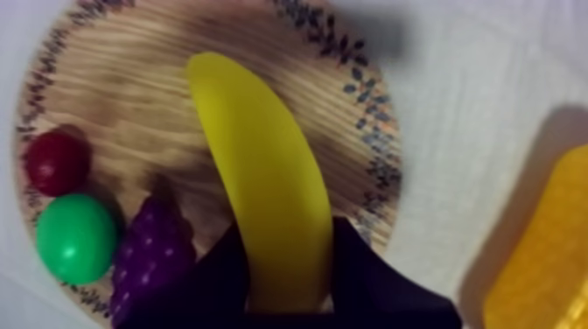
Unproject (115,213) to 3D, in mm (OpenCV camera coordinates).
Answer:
(-140, 36, 223)

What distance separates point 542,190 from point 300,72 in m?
0.213

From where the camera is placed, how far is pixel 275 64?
0.663 ft

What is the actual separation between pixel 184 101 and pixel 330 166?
0.104 meters

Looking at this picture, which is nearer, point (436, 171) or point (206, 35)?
point (206, 35)

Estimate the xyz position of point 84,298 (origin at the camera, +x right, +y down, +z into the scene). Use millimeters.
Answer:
(-185, 113, 228)

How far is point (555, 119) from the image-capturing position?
0.219 meters

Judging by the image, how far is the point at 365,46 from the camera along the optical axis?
19.6 centimetres

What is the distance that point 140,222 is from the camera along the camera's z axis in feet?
0.625

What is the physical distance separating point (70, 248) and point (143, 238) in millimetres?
52

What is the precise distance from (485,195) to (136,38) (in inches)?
10.74

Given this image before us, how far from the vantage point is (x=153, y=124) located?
8.38 inches

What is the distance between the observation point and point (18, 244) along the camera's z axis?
226 mm

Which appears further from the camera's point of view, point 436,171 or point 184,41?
point 436,171

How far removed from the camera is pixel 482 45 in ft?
0.684

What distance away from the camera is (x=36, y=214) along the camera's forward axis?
0.713 feet

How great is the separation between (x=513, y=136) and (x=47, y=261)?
0.341m

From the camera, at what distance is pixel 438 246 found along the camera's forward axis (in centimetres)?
23.3

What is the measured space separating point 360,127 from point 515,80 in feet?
0.428

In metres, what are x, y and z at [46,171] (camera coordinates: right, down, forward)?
(-0.170, 0.004, 0.178)
